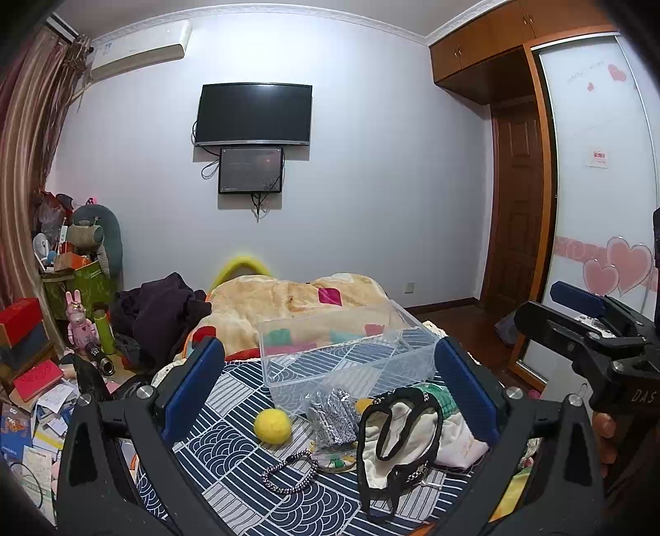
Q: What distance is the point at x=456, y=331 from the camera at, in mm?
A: 1804
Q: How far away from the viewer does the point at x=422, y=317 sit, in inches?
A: 80.5
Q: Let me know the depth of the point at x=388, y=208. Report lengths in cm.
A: 181.3
